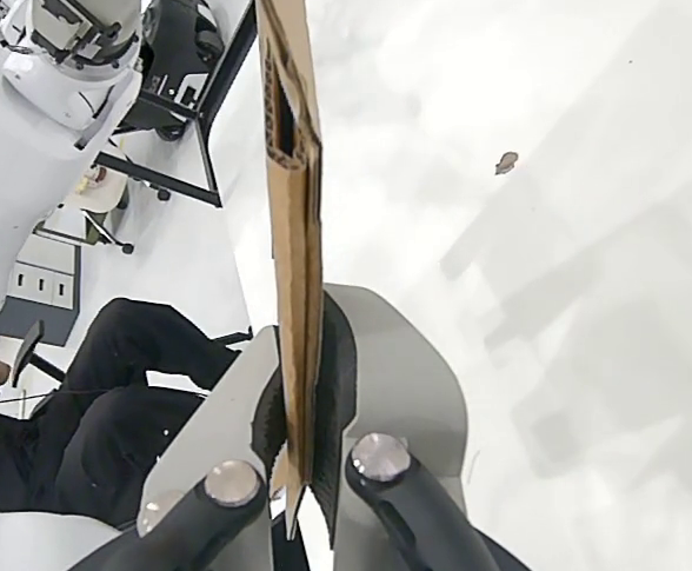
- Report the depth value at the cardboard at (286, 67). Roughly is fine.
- About 74 mm.
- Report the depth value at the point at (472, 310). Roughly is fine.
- About 297 mm.
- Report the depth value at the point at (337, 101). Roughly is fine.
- About 457 mm.
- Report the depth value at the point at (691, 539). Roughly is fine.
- About 194 mm.
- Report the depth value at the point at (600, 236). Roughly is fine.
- About 249 mm.
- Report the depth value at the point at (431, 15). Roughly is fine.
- About 383 mm.
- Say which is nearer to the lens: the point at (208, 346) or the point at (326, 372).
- It's the point at (326, 372).
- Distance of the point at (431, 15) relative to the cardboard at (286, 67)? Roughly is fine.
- roughly 348 mm
